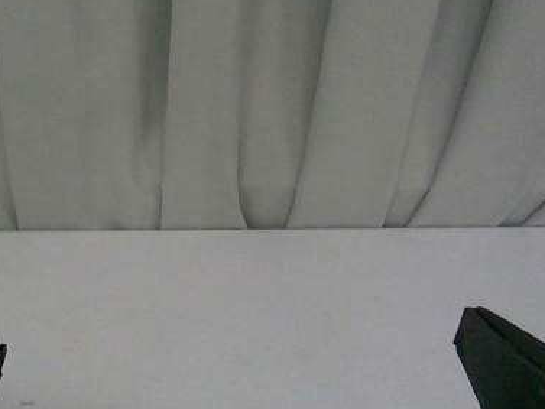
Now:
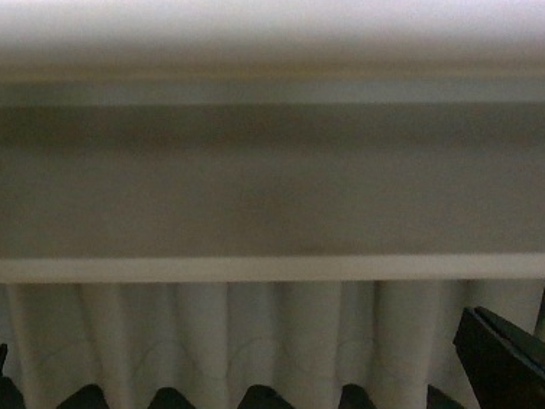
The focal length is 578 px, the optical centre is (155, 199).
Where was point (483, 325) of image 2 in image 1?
on the gripper
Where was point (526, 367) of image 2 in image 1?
on the gripper
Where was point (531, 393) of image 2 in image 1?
on the gripper
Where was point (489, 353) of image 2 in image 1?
on the gripper
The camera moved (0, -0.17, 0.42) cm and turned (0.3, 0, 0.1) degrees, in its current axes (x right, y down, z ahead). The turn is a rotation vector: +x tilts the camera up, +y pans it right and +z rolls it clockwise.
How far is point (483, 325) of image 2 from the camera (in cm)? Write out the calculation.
Match in image 1: it moves with the camera, so can't triangulate
Depth ≈ 9.2 cm
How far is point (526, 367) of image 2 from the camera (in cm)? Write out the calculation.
Match in image 1: it moves with the camera, so can't triangulate
Depth ≈ 8.0 cm
